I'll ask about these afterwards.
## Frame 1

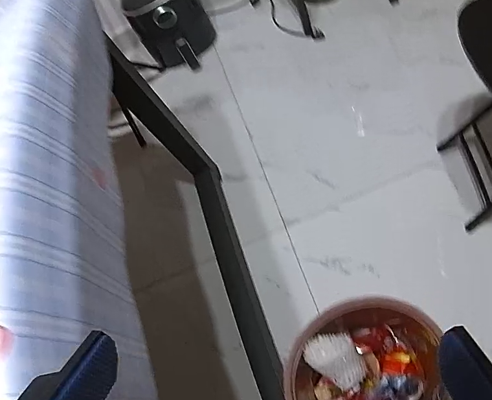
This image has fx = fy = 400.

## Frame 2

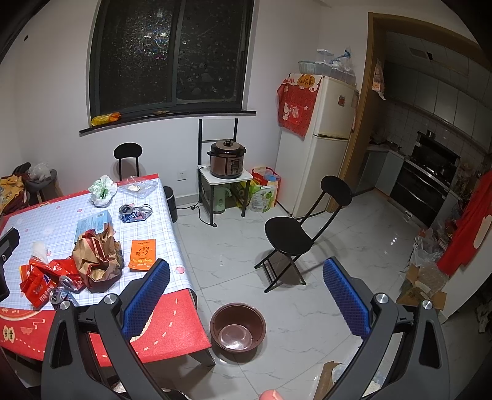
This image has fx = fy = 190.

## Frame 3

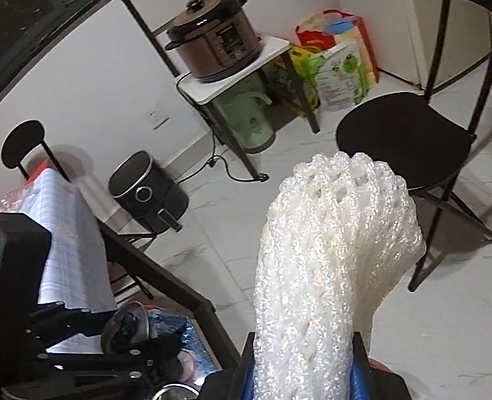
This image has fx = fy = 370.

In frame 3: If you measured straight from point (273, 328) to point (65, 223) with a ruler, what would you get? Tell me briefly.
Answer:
Roughly 23.3 inches.
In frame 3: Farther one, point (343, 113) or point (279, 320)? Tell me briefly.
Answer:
Point (343, 113), I'd say.
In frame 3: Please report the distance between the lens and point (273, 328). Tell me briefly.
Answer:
Roughly 3.8 inches from the viewpoint.
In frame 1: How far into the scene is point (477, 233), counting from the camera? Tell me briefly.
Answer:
The depth is 31.2 inches.
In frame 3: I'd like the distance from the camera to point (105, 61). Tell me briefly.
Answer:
I'd estimate 53.1 inches.
